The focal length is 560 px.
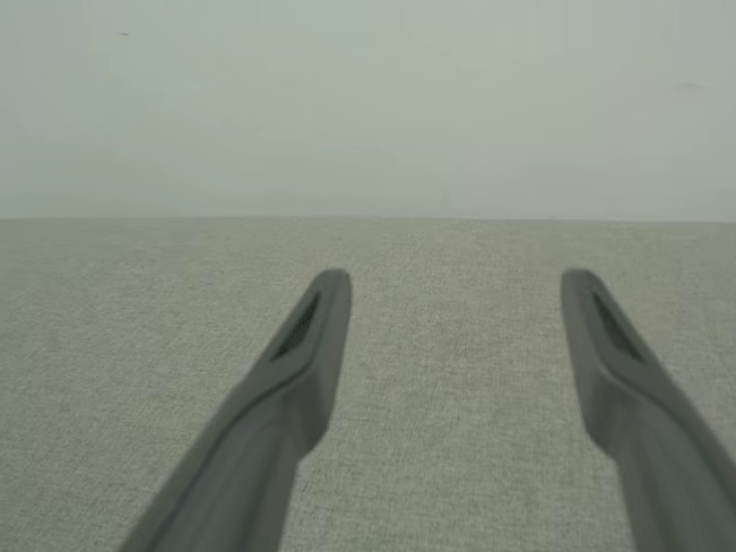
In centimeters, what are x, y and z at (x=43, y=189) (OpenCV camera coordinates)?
(-47.3, -12.9, 87.2)

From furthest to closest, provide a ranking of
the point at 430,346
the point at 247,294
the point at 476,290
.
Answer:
the point at 247,294 > the point at 476,290 > the point at 430,346

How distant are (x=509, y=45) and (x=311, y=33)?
0.738ft

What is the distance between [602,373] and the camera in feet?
0.26

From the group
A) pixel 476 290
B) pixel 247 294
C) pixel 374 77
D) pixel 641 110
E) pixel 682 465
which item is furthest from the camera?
pixel 374 77

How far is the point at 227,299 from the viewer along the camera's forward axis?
0.39 metres

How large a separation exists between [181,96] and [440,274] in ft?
1.62

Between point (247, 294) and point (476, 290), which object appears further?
point (247, 294)

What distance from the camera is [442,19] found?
0.58 m

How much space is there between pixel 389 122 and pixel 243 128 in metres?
0.19

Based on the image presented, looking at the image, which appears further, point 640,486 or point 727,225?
point 727,225

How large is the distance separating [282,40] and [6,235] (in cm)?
35.2

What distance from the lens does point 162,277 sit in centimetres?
43.9

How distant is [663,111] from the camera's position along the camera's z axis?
0.55m

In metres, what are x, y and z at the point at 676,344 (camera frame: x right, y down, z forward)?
(0.169, 0.038, 0.283)

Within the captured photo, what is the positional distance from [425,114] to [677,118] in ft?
0.92

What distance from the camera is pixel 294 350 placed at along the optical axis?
0.285ft

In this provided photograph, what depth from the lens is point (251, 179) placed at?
2.453 ft

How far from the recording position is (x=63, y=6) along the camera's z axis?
712 millimetres

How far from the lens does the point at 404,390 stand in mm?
285

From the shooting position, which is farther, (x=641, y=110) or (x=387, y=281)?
(x=641, y=110)

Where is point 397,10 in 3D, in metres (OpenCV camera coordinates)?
(0.031, -0.290, 0.590)

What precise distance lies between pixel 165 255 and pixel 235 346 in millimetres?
173
